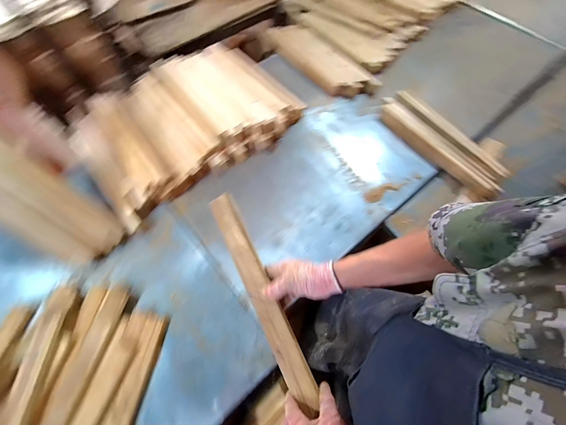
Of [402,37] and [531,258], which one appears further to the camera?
[402,37]

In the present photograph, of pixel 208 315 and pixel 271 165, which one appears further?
pixel 271 165

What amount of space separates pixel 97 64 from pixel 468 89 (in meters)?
1.80

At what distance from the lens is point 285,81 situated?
1.10 metres

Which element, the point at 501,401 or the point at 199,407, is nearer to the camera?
the point at 501,401

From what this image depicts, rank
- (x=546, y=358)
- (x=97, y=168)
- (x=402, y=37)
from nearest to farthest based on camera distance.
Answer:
(x=546, y=358) → (x=97, y=168) → (x=402, y=37)

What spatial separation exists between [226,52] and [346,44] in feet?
1.97

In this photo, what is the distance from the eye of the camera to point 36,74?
109.3 cm

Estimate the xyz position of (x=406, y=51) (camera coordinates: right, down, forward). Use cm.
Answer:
(54.4, -70.8, 109.3)

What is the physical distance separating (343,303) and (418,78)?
1043 mm

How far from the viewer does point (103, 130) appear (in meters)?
0.89

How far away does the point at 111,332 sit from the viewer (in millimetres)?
651

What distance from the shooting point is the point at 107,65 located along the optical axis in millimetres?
1343

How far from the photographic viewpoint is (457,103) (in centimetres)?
107.9

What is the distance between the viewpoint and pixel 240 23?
1469mm

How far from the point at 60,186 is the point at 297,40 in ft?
3.48

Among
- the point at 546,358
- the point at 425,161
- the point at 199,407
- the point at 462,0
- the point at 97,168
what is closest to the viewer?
the point at 546,358

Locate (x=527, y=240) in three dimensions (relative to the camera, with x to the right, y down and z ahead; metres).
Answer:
(0.206, 0.023, 0.209)

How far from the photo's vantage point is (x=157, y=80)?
1.01 metres

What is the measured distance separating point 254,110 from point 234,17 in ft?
3.03

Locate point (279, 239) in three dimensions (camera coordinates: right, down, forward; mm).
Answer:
(-12, 89, 808)

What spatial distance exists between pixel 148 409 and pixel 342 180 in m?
0.85

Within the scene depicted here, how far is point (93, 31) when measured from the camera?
124.6cm
